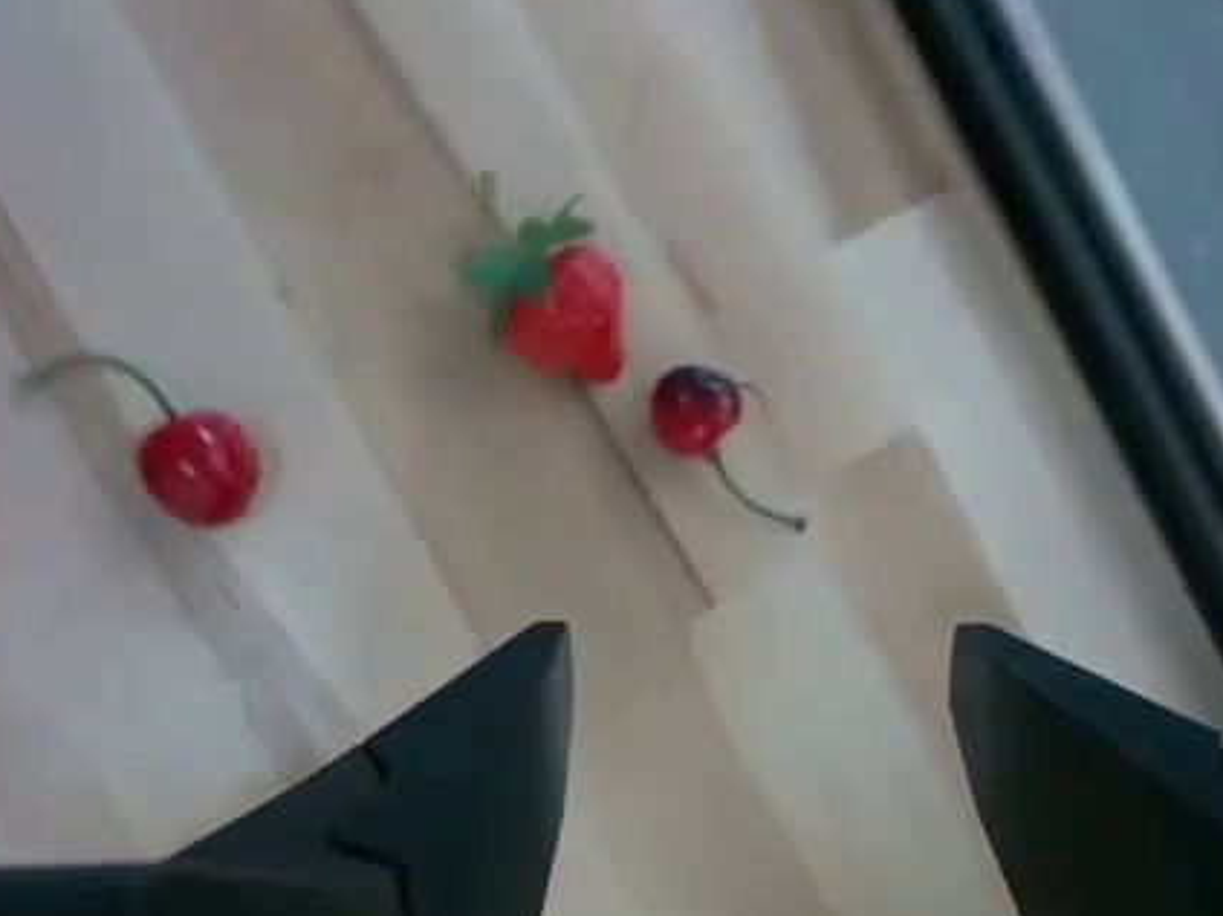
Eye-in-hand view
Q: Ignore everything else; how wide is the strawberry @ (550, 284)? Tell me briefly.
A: Maybe 3.0 cm.
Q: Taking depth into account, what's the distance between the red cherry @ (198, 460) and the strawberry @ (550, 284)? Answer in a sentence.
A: I'd say 8.5 cm.
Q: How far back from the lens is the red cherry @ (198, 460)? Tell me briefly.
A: Somewhere near 20.3 cm.
